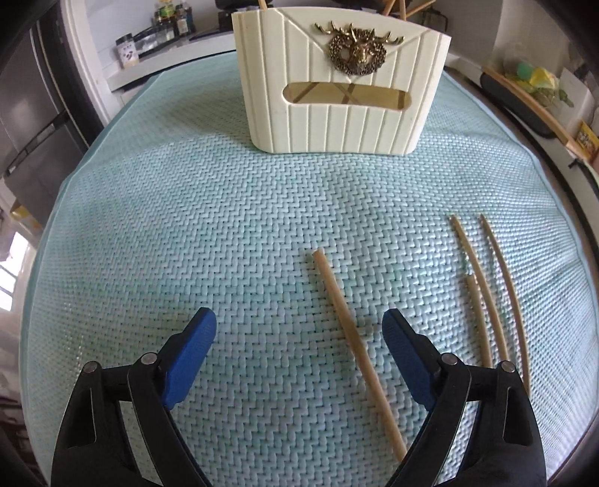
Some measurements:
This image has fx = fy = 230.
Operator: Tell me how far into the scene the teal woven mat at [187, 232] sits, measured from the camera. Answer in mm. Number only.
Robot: 155
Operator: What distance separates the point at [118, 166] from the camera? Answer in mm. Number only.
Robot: 200
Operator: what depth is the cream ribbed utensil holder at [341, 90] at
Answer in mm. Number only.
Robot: 137
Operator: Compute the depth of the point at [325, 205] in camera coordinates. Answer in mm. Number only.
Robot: 163
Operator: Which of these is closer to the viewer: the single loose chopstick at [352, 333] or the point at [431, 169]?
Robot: single loose chopstick at [352, 333]
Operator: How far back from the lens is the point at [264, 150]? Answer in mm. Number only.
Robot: 190
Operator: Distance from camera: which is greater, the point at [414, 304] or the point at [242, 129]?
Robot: point at [242, 129]
